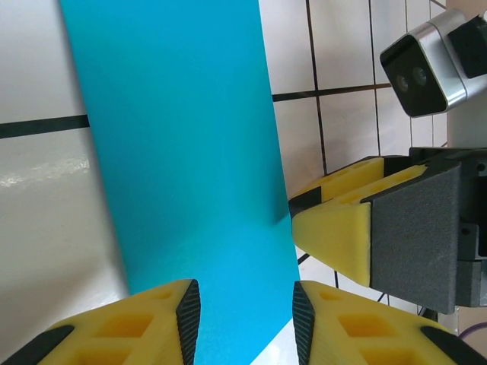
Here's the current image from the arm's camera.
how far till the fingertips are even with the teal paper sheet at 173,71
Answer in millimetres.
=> 57 mm
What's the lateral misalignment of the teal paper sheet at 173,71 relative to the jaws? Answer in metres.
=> Left 0.029 m
